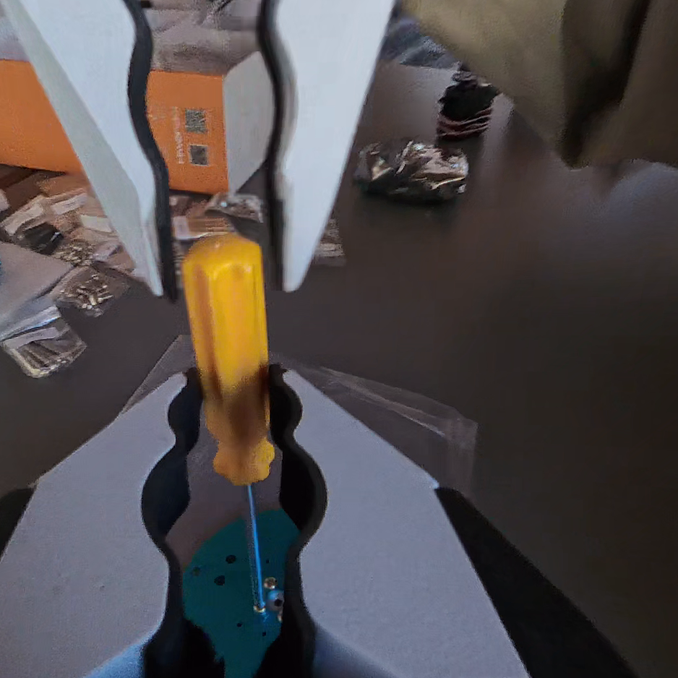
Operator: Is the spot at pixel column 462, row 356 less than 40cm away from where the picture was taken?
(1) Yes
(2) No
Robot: (1) Yes
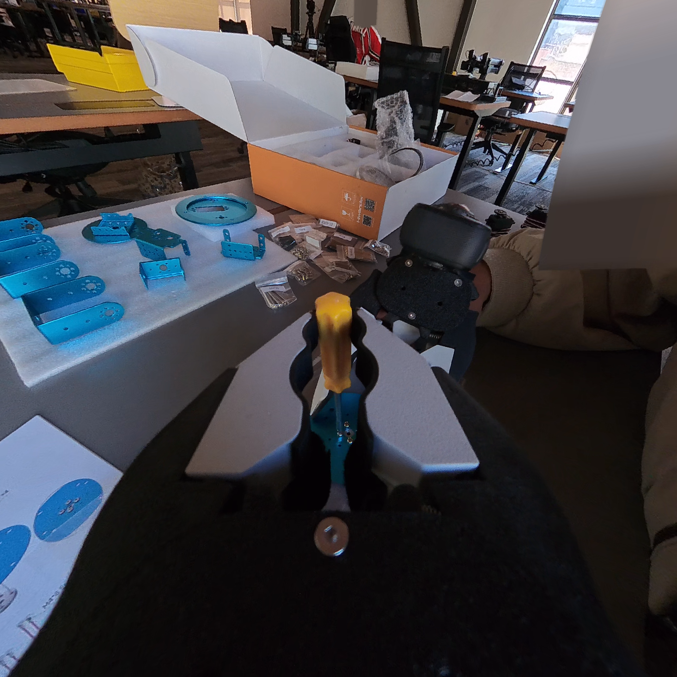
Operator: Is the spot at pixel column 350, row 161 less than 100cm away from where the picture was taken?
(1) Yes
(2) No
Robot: (1) Yes
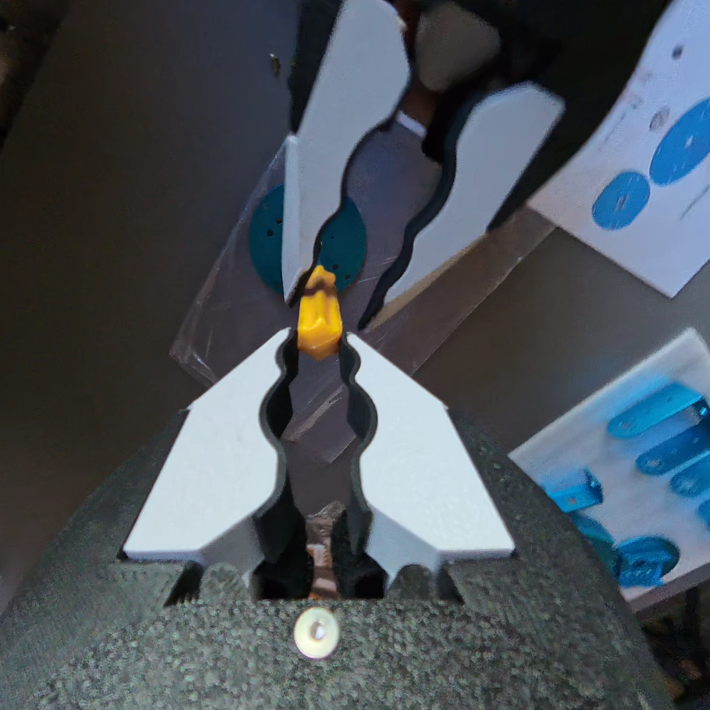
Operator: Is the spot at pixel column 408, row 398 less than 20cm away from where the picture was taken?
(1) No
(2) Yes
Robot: (2) Yes
